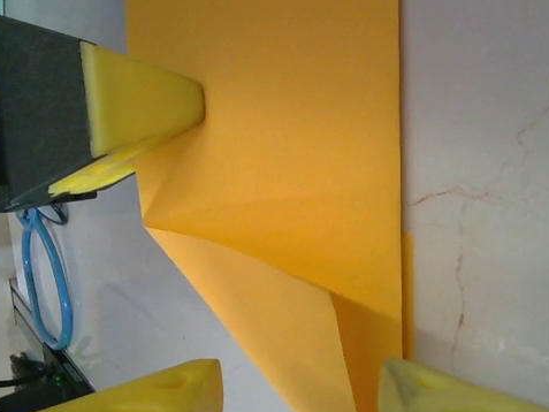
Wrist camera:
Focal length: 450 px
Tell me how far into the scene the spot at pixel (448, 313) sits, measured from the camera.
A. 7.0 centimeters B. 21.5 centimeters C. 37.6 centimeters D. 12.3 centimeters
D
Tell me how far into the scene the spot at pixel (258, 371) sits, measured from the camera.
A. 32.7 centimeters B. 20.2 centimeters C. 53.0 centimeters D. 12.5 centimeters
B
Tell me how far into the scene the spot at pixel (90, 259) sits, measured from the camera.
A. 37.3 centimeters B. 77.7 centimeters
A
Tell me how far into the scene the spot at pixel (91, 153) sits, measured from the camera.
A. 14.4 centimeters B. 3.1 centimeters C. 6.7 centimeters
A
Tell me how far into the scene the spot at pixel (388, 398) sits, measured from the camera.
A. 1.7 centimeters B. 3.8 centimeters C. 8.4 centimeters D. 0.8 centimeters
C
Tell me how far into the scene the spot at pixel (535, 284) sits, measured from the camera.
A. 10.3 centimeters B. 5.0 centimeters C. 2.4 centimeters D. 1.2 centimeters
A
